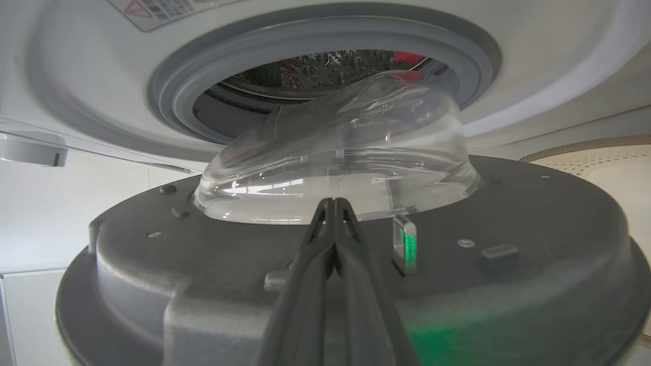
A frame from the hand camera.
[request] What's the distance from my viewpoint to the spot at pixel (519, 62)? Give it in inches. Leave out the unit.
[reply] 7.4
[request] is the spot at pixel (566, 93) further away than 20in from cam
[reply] nope
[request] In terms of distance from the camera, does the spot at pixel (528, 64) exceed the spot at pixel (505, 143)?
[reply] nope
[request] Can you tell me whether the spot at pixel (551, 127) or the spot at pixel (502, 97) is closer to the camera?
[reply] spot at pixel (502, 97)
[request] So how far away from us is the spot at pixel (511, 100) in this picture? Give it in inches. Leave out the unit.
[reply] 10.1
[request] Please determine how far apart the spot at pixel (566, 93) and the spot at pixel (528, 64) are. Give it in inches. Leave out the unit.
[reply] 2.7
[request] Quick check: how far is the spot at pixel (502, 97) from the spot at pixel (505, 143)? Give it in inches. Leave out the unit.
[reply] 5.6
